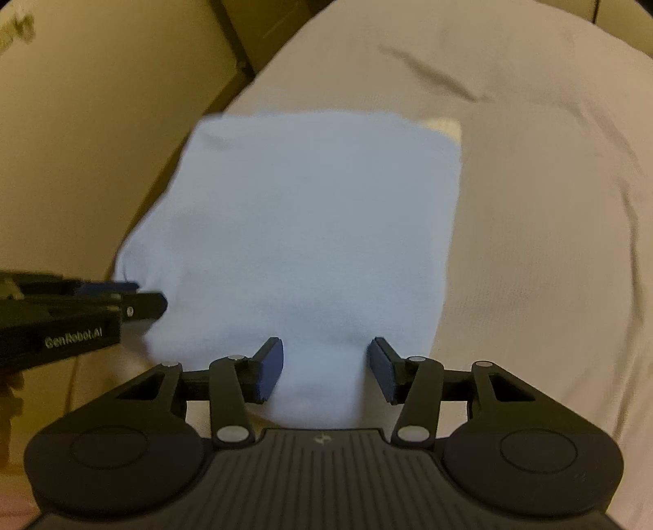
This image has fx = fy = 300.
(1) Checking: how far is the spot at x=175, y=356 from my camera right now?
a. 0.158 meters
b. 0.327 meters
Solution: a. 0.158 meters
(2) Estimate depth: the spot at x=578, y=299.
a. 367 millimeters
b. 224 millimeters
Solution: b. 224 millimeters
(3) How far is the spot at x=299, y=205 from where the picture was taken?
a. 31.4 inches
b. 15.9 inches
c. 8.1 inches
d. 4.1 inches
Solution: c. 8.1 inches
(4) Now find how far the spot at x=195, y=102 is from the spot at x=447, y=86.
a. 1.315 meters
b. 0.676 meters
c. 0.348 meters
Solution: a. 1.315 meters
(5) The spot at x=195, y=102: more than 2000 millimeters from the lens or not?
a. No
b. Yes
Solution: a. No
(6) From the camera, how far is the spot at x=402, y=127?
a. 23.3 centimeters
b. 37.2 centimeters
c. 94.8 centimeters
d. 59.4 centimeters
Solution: a. 23.3 centimeters
